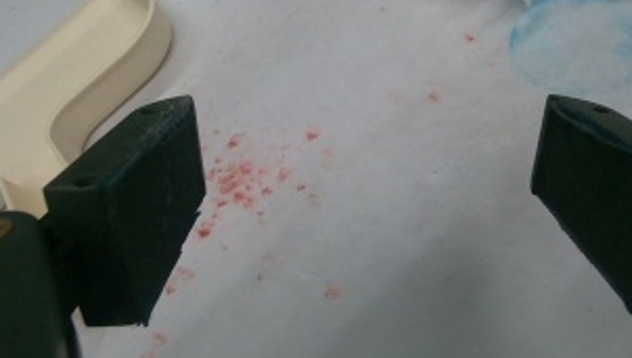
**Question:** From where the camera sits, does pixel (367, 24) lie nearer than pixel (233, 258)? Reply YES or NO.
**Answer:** NO

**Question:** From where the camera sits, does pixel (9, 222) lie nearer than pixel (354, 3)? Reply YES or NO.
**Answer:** YES

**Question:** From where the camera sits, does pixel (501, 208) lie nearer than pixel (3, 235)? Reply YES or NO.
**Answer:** NO

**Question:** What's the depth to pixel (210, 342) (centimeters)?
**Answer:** 14.1 cm

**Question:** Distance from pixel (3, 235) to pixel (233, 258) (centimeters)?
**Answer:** 8.6 cm

